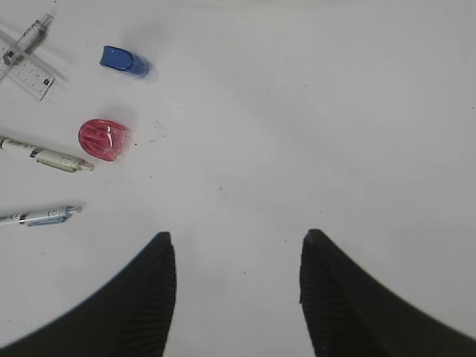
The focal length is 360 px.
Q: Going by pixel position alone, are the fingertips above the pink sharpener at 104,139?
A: No.
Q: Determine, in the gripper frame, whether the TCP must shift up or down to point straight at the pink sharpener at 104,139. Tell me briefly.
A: Move the gripper down.
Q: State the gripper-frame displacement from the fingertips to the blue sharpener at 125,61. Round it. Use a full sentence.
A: I can touch the blue sharpener at 125,61 with my fingertips by moving 9 cm left, 2 cm up and 23 cm forward.
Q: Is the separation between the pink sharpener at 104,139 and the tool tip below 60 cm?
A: yes
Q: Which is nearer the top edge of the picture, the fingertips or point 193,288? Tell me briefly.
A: The fingertips are closer to the top edge than point 193,288.
